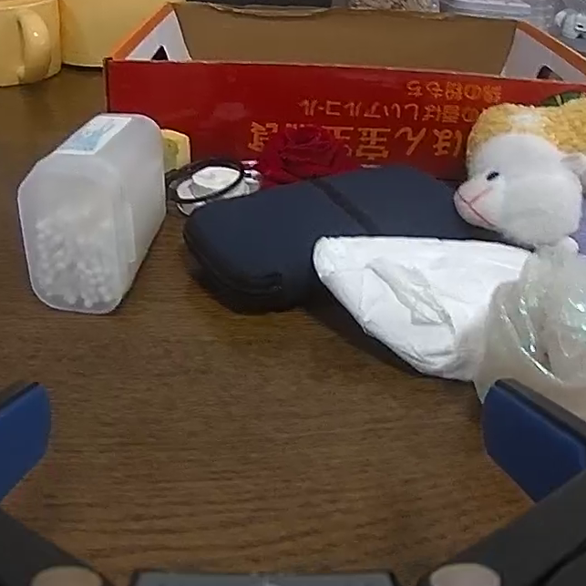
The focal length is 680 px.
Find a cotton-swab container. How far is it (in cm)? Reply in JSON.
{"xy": [91, 216], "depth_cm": 27.1}
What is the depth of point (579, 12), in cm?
84.7
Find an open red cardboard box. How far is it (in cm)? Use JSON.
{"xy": [364, 120], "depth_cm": 40.4}
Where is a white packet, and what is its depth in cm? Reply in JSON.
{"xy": [419, 293], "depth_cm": 26.2}
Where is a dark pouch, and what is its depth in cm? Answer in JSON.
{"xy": [319, 230], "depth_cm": 30.4}
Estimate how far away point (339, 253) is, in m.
0.281
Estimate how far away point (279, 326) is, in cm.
28.3
